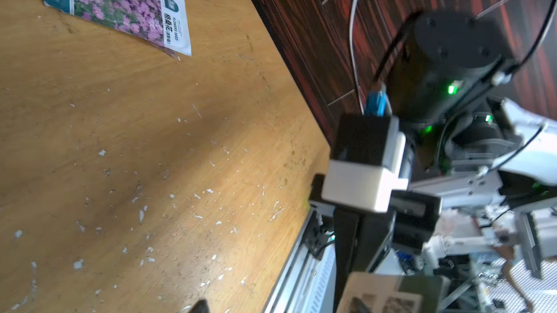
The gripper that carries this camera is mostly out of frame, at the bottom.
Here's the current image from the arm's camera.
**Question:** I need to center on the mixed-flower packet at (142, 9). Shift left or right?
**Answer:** Left.

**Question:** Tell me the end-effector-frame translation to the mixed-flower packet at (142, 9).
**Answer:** 202 mm to the left, 155 mm up and 357 mm forward.

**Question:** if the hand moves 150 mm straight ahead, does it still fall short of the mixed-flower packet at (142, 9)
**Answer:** Yes.

